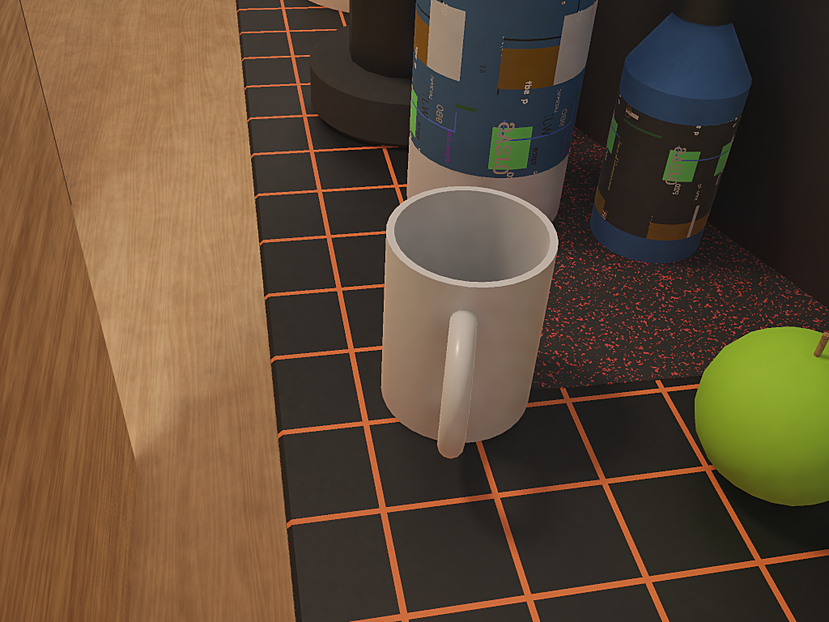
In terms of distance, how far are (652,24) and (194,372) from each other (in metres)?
1.26

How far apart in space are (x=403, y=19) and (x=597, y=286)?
19.8 centimetres

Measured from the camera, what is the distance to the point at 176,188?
2045 mm

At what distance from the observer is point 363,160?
0.52m

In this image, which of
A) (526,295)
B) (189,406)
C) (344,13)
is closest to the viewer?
(526,295)

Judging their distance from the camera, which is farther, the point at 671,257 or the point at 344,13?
the point at 344,13

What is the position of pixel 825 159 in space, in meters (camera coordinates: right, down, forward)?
(0.196, -0.072, 0.412)

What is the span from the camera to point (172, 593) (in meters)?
1.25

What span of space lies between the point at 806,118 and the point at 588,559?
0.24 m

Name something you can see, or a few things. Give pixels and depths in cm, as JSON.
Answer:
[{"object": "mug", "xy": [464, 310], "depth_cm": 31.1}]

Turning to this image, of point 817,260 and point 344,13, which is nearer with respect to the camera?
point 817,260

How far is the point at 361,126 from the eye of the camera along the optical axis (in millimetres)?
530

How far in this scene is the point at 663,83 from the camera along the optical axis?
0.40m

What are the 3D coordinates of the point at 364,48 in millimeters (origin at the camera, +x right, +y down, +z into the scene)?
(-30, -160, 529)

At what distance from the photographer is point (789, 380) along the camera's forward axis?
30.8 centimetres

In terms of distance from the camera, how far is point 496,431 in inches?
14.16

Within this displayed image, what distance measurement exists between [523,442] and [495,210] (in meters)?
0.10

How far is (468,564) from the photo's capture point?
1.034ft
